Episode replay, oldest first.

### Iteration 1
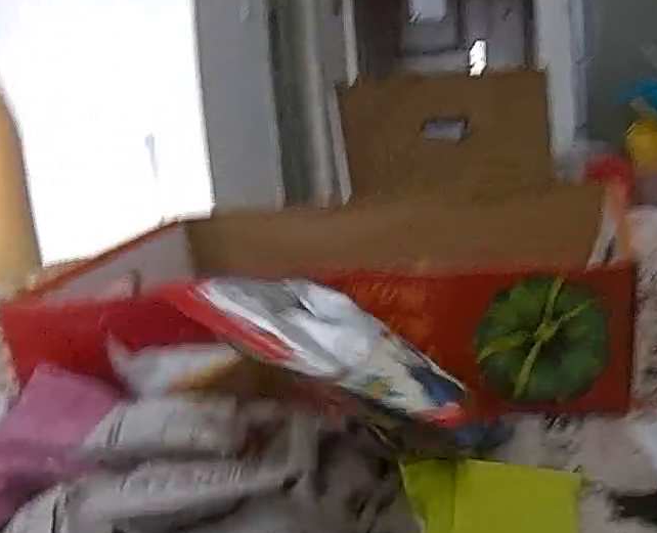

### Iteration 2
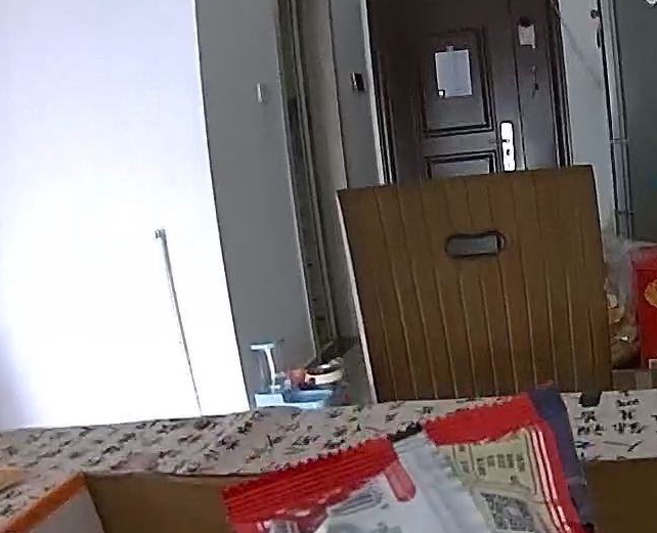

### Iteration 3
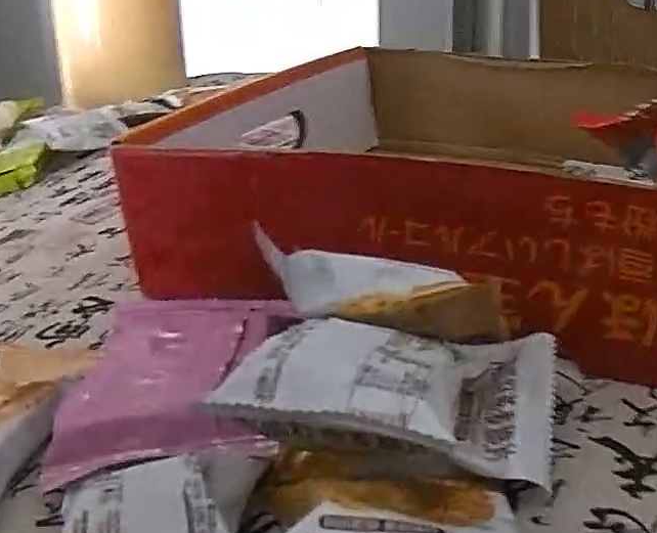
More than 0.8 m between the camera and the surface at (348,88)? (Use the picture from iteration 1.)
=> Yes.
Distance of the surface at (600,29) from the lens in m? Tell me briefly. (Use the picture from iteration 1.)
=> Its depth is about 2.91 m.
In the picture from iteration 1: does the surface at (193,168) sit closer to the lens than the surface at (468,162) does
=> No.
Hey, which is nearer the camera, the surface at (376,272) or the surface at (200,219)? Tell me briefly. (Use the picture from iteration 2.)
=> The surface at (376,272) is closest.
